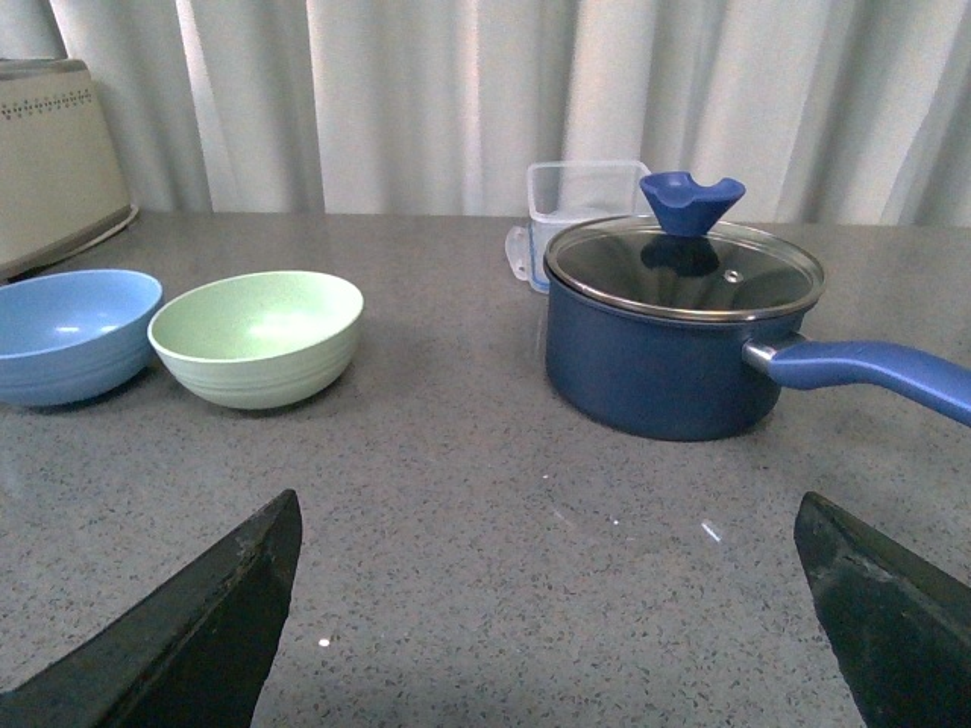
How far left/right must the TCP travel to sit in line with the green bowl seen at [258, 340]? (Unit: mm)
Answer:
left by 180
